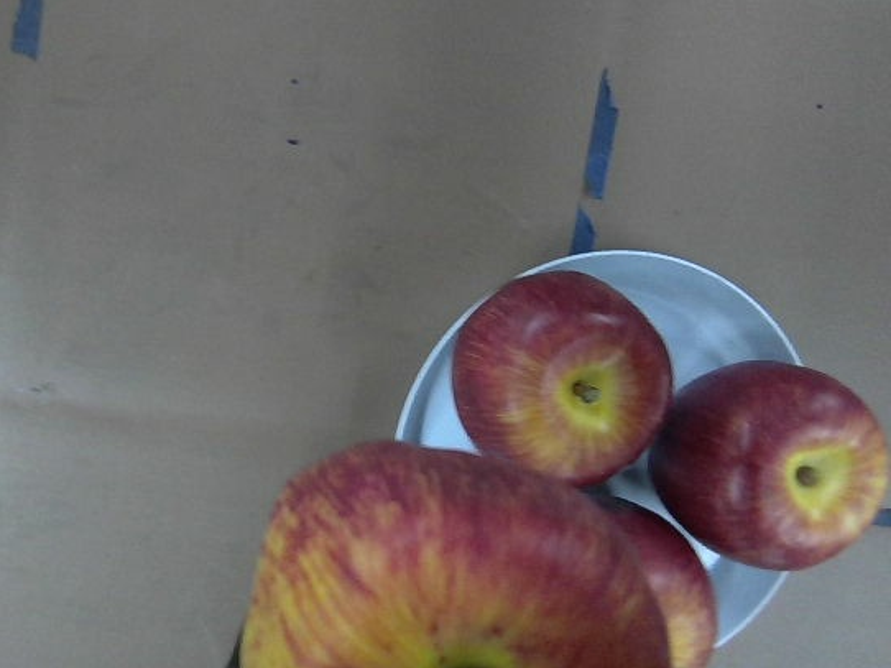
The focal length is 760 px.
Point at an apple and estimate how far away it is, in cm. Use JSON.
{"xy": [451, 599], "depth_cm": 10.0}
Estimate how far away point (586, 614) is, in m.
0.103
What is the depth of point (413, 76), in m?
0.311
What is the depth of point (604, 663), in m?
0.103
